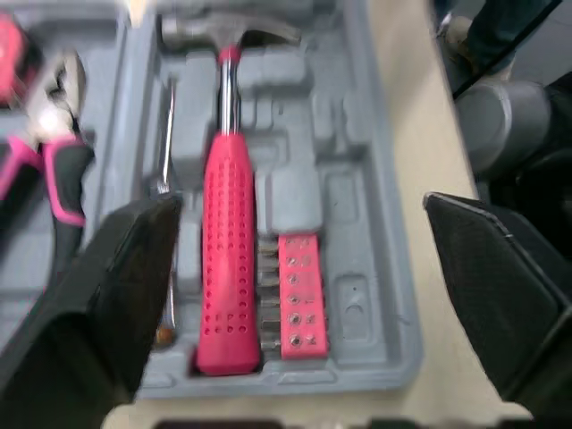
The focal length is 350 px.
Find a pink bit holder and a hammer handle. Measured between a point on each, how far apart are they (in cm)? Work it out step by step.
Pink bit holder: pixel (298, 295), depth ≈ 13.6 cm
Hammer handle: pixel (223, 250), depth ≈ 14.2 cm
Difference in the image plane ≈ 3.5 cm
Depth difference = 14.2 − 13.6 = 0.6 cm
Straight-line distance = √(difference in the image plane² + depth difference²) = √(3.5² + 0.6²) = 3.6 cm
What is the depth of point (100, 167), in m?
0.155
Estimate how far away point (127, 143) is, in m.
0.157
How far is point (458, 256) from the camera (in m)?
0.081
